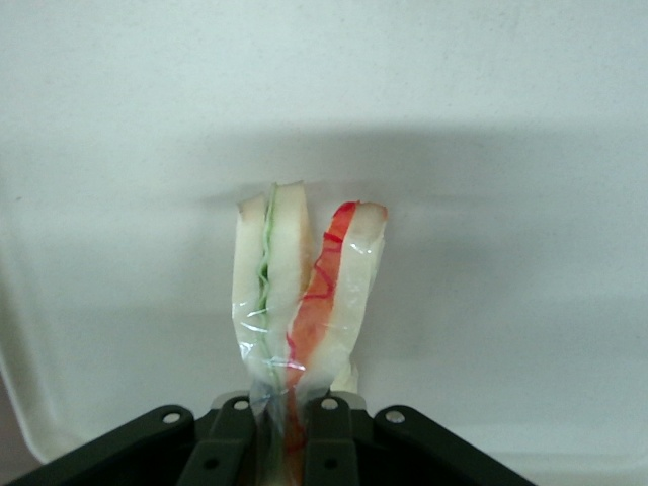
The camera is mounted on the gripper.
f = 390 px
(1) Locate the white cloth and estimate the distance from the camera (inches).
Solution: I can't see the white cloth here.
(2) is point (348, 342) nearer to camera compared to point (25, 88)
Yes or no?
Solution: yes
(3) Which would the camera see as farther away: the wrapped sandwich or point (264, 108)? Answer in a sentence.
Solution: Of the wrapped sandwich and point (264, 108), the camera is farther from point (264, 108).
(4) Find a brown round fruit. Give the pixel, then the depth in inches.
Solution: There isn't a brown round fruit in this view.
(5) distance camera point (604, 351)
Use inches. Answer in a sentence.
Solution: From the viewpoint of this photo, point (604, 351) is 8 inches away.
